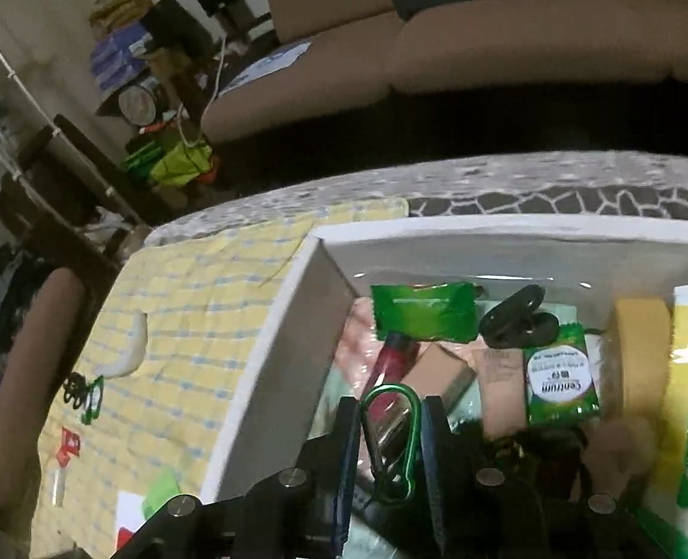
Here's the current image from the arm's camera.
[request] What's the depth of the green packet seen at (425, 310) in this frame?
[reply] Its depth is about 18.5 cm.
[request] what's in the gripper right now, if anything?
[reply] a green carabiner
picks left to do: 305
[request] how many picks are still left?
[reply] There are 305 picks left to do.
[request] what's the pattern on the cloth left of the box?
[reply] blue checks on yellow
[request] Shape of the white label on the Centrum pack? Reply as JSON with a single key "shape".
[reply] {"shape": "round"}
